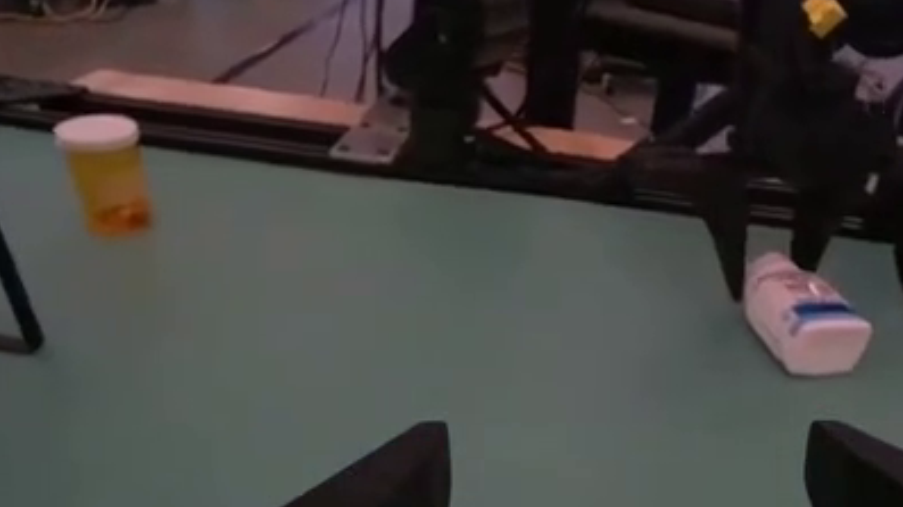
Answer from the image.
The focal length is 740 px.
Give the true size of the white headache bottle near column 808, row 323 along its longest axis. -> 87 millimeters.
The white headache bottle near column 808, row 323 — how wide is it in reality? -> 54 millimeters.
